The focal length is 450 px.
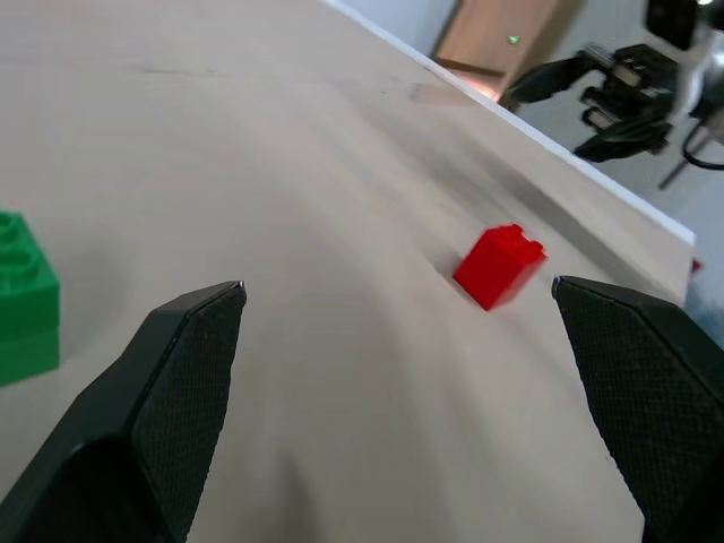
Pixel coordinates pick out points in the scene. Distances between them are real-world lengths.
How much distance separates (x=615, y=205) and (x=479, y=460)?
50.3cm

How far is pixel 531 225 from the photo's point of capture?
15.74 inches

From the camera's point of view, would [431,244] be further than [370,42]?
No

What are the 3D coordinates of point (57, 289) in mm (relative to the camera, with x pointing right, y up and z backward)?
(-87, -5, -126)

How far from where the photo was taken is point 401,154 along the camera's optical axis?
0.41 metres

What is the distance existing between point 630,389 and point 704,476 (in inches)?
0.68

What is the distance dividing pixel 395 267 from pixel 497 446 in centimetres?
11.6

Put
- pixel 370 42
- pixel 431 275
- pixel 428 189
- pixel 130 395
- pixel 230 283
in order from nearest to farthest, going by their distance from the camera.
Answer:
pixel 130 395 → pixel 230 283 → pixel 431 275 → pixel 428 189 → pixel 370 42

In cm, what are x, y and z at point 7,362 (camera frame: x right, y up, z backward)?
(-10.5, -2.7, -13.1)

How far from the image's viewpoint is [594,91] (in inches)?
13.99

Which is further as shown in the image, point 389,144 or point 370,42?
point 370,42

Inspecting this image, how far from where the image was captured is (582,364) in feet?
0.30

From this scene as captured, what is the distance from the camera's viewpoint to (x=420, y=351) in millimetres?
219

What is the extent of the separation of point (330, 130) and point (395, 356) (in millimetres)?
248

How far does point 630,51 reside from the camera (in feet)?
1.10

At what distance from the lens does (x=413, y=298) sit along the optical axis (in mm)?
250

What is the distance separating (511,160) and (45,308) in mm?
510

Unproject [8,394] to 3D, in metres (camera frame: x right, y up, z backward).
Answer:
(-0.109, -0.037, -0.135)

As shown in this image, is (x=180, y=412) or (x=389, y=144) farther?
(x=389, y=144)

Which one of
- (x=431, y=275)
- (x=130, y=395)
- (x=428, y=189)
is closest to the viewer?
(x=130, y=395)

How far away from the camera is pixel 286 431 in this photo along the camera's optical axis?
15.8cm

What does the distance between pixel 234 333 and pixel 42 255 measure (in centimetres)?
7.9

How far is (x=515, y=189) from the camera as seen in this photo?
460 mm
